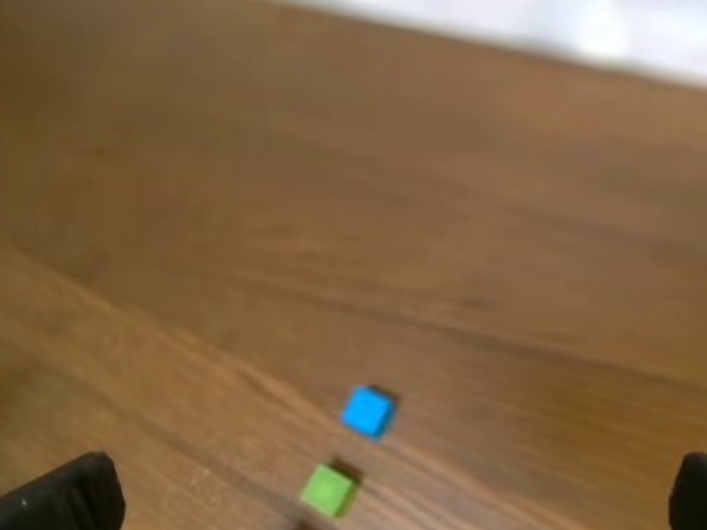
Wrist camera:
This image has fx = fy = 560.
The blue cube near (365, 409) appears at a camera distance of 38.6 centimetres.
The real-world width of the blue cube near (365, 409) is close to 3.5 centimetres.
